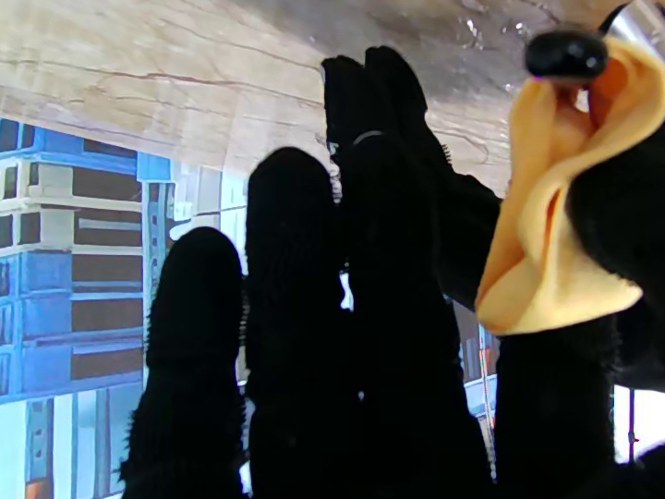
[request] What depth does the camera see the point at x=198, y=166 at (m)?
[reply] 0.412 m
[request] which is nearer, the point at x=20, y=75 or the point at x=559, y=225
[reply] the point at x=559, y=225
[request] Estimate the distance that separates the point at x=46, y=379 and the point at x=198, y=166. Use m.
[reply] 0.175 m
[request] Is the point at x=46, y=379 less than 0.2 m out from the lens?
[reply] no
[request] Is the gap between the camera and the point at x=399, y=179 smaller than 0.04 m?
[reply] no
